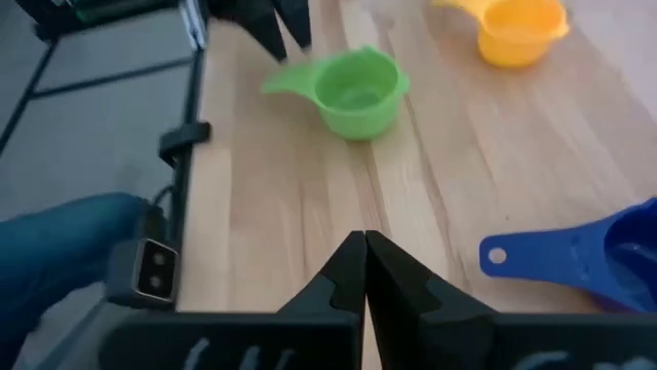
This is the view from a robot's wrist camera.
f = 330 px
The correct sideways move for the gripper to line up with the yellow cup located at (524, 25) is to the right.
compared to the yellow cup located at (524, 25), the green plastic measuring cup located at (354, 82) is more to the left in this shot.
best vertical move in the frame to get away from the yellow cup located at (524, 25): down
